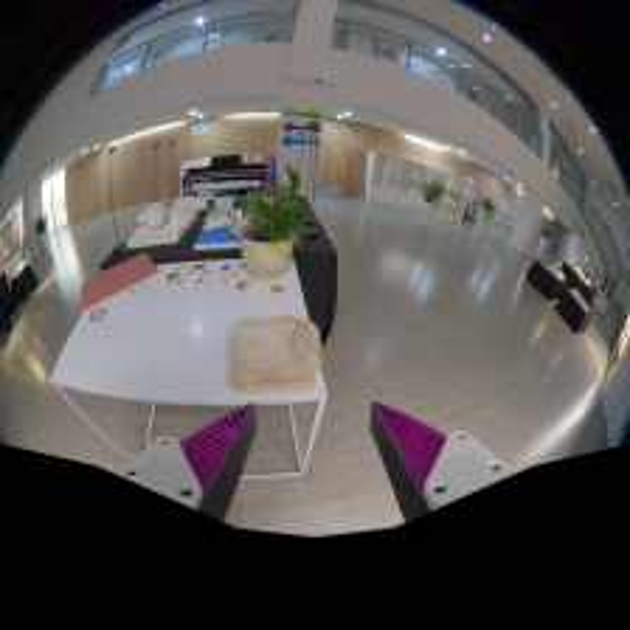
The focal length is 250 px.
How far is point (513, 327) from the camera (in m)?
2.231
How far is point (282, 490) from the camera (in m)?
0.931
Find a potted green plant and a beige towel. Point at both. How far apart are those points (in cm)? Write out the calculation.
Potted green plant: pixel (277, 215), depth ≈ 68.3 cm
Beige towel: pixel (282, 352), depth ≈ 55.1 cm
Offset across the image ≈ 38.3 cm
Depth offset = 68.3 - 55.1 = 13.2 cm
Distance = √(offset across the image² + depth offset²) = √(38.3² + 13.2²) = 40.5 cm
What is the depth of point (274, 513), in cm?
82.7
